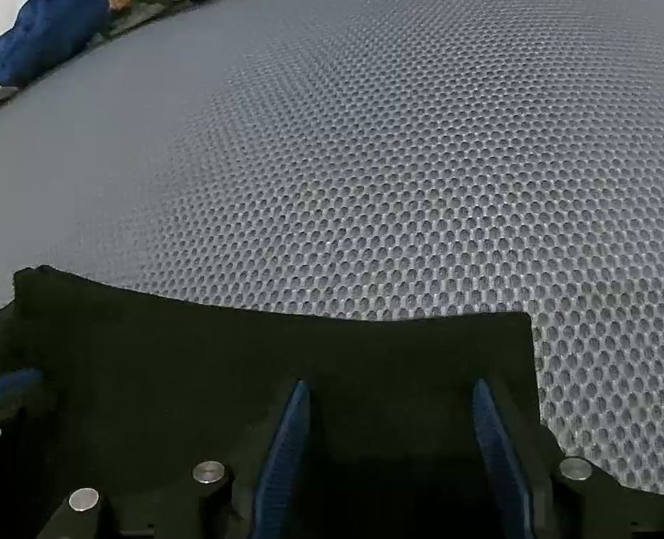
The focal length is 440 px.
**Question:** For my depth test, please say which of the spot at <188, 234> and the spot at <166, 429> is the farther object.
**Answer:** the spot at <188, 234>

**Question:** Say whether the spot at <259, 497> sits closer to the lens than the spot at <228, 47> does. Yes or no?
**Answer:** yes

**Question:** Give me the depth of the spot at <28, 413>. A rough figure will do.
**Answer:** around 16 cm

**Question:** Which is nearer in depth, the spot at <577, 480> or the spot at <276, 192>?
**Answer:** the spot at <577, 480>

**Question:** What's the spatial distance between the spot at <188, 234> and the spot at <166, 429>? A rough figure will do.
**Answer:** around 10 cm

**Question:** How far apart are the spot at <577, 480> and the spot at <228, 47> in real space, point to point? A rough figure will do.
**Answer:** around 35 cm

